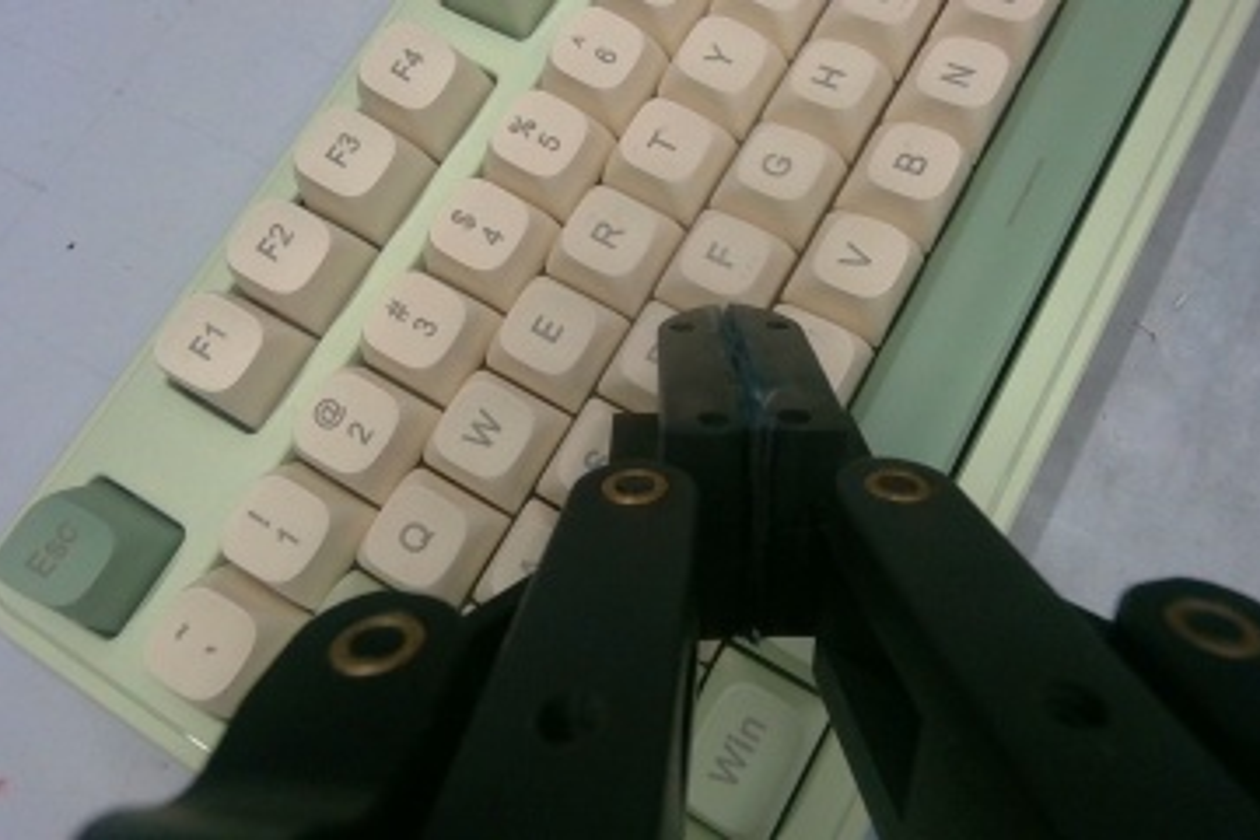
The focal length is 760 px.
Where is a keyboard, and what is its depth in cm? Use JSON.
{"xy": [575, 166], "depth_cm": 12.7}
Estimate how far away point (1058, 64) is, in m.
0.126
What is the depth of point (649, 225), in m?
0.124
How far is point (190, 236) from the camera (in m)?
0.173
